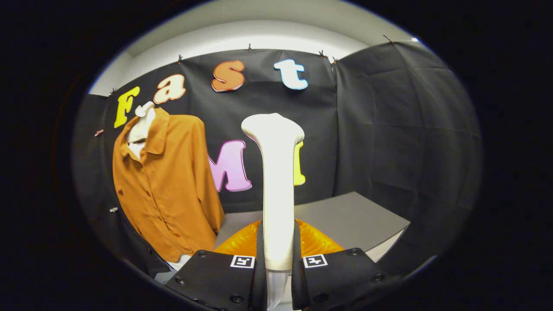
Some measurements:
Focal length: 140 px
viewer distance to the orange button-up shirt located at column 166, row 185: 0.286m
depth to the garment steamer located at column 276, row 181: 0.124m
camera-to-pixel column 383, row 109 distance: 0.583m
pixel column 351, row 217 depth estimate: 0.362m
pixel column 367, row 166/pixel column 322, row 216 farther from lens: pixel column 367, row 166
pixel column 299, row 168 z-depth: 0.839m
